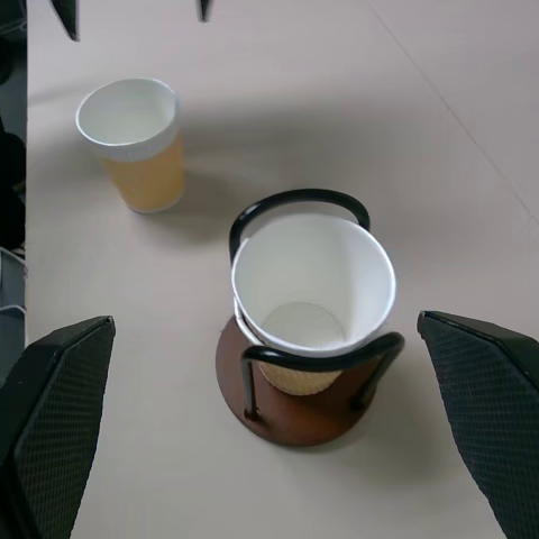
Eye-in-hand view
More than 14 cm wide: is that true of the cup seen at (128, 118)?

no

What is the length of the cup seen at (128, 118) at its widest or tallest, whichever is longer in cm? A rough figure will do. Digits only.

10

What's the depth of the cup seen at (128, 118) in this frame in cm? A rough figure will do. Digits only.

35

